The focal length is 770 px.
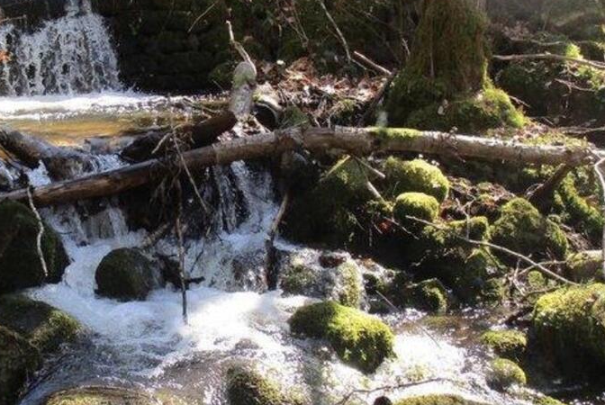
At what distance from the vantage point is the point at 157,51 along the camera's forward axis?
13.6m

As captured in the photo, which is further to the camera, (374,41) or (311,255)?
(374,41)

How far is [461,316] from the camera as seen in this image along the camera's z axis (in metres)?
7.19

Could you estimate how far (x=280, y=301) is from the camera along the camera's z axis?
278 inches

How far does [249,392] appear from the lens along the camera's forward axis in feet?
17.0

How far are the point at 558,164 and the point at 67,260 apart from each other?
16.6 ft

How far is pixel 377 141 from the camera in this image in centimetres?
832

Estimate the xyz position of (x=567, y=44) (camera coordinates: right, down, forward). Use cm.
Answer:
(415, -248, 1275)

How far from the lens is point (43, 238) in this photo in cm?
678

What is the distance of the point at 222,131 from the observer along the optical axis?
8149mm

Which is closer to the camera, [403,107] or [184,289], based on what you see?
[184,289]

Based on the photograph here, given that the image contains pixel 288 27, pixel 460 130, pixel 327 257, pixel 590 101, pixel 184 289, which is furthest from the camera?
pixel 288 27

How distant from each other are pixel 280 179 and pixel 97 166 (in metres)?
2.05

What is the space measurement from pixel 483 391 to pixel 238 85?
395 centimetres

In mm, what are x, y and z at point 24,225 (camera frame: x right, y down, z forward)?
(-2437, 197, 6554)

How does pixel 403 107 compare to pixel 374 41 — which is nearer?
pixel 403 107

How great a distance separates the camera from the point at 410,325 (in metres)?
6.98

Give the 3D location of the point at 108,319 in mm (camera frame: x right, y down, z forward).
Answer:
(-1658, 996, 6414)

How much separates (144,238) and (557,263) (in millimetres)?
4040

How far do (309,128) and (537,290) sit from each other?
281 centimetres

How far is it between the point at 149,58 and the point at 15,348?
30.2 ft

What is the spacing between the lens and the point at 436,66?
9884 millimetres

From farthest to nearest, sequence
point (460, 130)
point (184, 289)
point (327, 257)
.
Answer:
point (460, 130) → point (327, 257) → point (184, 289)
